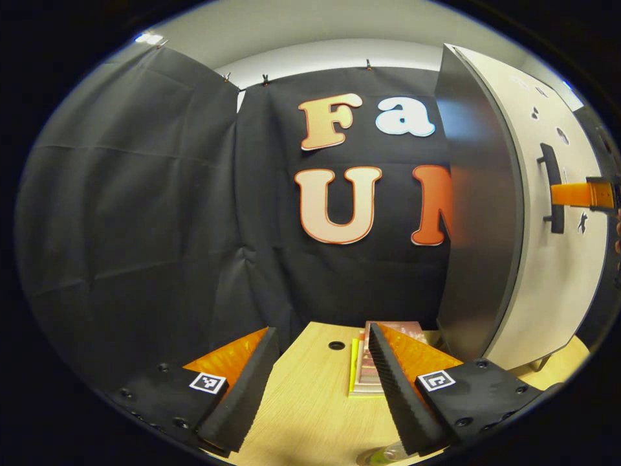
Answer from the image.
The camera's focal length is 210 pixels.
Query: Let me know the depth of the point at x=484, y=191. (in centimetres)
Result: 27.8 centimetres
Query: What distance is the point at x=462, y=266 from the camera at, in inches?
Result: 15.3 inches
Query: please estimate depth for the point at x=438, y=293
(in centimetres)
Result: 61.7 centimetres
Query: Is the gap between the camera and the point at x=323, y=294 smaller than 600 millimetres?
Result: no
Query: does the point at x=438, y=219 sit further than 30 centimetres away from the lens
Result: yes
